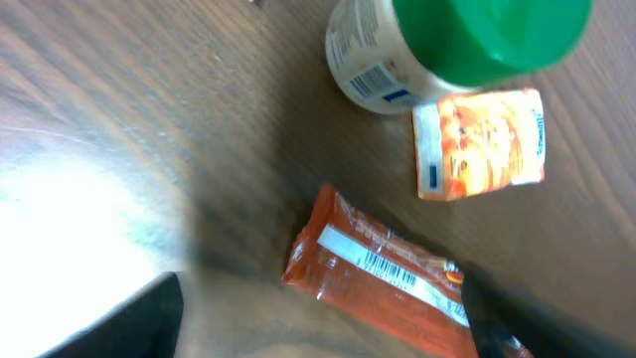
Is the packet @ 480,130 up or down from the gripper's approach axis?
up
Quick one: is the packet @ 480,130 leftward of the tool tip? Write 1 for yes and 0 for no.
0
